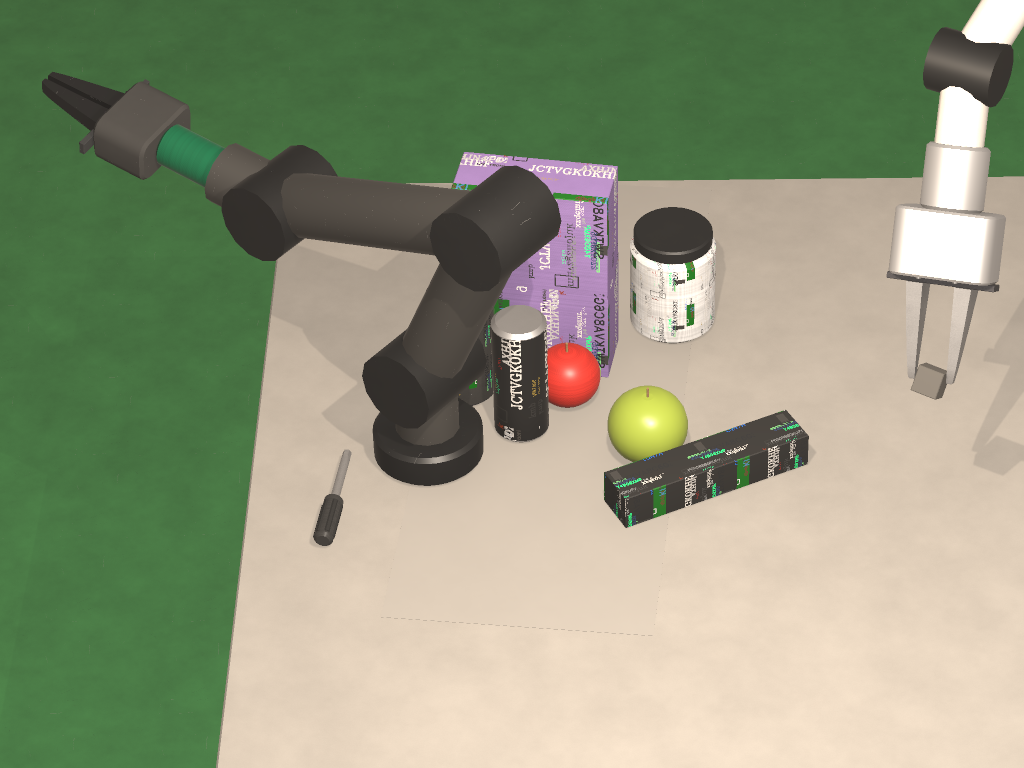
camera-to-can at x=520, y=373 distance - 10.0 feet
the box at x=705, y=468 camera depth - 9.9 feet
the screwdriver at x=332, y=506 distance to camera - 9.9 feet
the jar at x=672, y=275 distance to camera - 10.4 feet
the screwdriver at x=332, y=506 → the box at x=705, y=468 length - 1.2 feet
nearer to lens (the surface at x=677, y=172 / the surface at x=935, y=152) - the surface at x=935, y=152
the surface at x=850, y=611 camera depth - 9.6 feet
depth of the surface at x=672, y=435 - 10.0 feet
